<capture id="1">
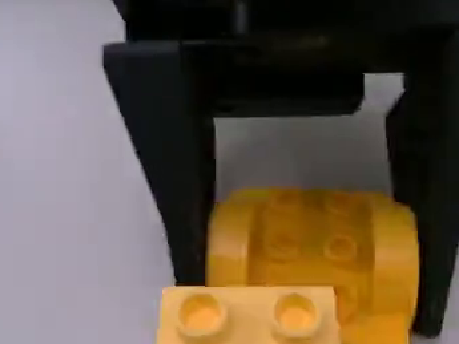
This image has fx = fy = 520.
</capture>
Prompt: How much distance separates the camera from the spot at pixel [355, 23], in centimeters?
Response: roughly 12.3 centimetres

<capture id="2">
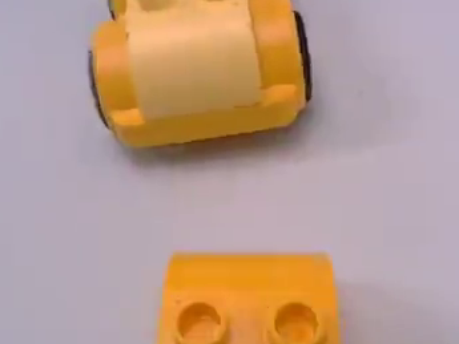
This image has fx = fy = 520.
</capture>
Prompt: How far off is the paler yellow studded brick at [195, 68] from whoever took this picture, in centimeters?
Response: roughly 13.4 centimetres

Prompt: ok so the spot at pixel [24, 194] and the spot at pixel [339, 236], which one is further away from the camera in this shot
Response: the spot at pixel [24, 194]

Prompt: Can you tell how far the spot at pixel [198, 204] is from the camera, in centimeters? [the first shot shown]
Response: roughly 13.5 centimetres

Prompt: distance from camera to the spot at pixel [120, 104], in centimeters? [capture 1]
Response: roughly 12.9 centimetres

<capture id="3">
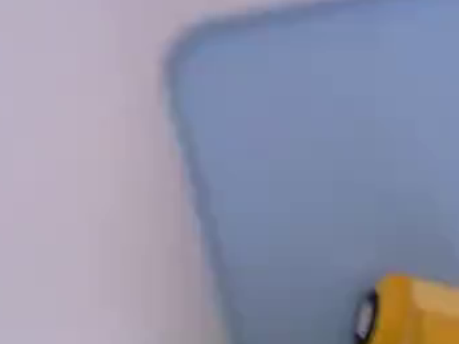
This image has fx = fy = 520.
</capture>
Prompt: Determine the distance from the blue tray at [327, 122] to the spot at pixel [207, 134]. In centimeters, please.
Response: roughly 6.4 centimetres

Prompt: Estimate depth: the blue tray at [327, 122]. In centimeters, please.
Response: roughly 28.0 centimetres

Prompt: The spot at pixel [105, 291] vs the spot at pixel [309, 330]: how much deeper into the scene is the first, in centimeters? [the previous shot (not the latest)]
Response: roughly 4.3 centimetres

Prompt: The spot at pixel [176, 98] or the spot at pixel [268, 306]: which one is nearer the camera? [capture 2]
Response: the spot at pixel [268, 306]

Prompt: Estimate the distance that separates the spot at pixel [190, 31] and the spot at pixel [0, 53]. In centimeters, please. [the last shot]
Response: roughly 10.4 centimetres

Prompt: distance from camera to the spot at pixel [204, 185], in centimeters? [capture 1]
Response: roughly 13.8 centimetres

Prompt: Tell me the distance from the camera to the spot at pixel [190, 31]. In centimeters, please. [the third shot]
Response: roughly 29.5 centimetres

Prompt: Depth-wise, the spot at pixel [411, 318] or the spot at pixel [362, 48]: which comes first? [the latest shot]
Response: the spot at pixel [411, 318]

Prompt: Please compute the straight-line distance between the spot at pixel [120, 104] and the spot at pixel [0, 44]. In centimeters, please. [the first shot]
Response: roughly 17.2 centimetres

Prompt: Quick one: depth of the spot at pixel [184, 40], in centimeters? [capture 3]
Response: roughly 29.4 centimetres

